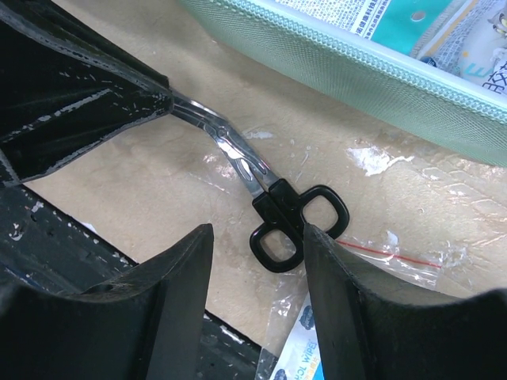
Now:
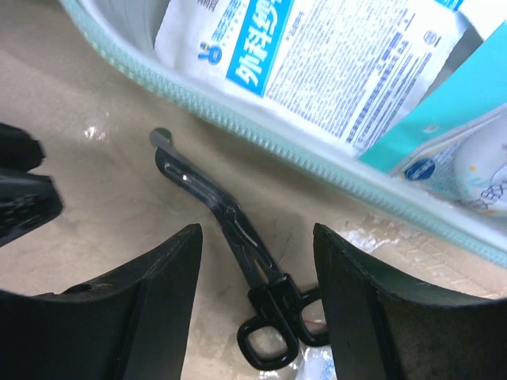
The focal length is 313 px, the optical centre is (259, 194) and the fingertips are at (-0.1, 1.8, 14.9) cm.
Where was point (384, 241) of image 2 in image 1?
[398, 158]
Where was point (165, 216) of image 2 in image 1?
[194, 140]
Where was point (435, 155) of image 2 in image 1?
[435, 53]
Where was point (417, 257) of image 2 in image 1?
[434, 175]
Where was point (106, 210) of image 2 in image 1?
[152, 134]
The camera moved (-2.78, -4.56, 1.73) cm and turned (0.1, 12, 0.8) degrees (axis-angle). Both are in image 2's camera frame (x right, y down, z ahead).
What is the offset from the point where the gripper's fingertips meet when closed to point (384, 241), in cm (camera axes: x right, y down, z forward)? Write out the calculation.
In image 1: (398, 158)
Lens distortion: small
Without the rotation = (398, 158) rotated by (-0.1, -12, -0.8) degrees = (325, 160)
Disparity in y = 160 - 241 = -81 px
Pixels from centre = 160 - 194 = -34 px
Depth = (focal length * move down - pixels from centre * move ahead) / disparity = (313 * (-4.56) - (-34) * 1.73) / (-81) = (-1427.28 - (-58.82)) / (-81) = -1368.46 / (-81) = 16.9 cm
Right of the camera = (x - centre x) * depth / focal length = (384 - 259) * 16.9 / 313 = 6.7 cm
Down from the camera = (y - centre y) * depth / focal length = (241 - 194) * 16.9 / 313 = 2.5 cm
From the fingertips = (right, down, depth) - fingertips = (6.7, 2.5, 16.9) - (-0.1, 1.8, 14.9) = (6.8, 0.7, 2.0) cm
Between the fingers? no
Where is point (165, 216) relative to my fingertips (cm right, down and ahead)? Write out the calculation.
In image 1: (194, 140)
Lens distortion: small
Without the rotation = (194, 140) rotated by (-0.1, -12, -0.8) degrees = (121, 138)
Disparity in y = 138 - 216 = -78 px
Pixels from centre = 138 - 194 = -56 px
Depth = (focal length * move down - pixels from centre * move ahead) / disparity = (313 * (-4.56) - (-56) * 1.73) / (-78) = (-1427.28 - (-96.88)) / (-78) = -1330.4 / (-78) = 17.1 cm
Right of the camera = (x - centre x) * depth / focal length = (165 - 259) * 17.1 / 313 = -5.1 cm
Down from the camera = (y - centre y) * depth / focal length = (216 - 194) * 17.1 / 313 = 1.2 cm
From the fingertips = (right, down, depth) - fingertips = (-5.1, 1.2, 17.1) - (-0.1, 1.8, 14.9) = (-5.0, -0.6, 2.2) cm
Between the fingers? no
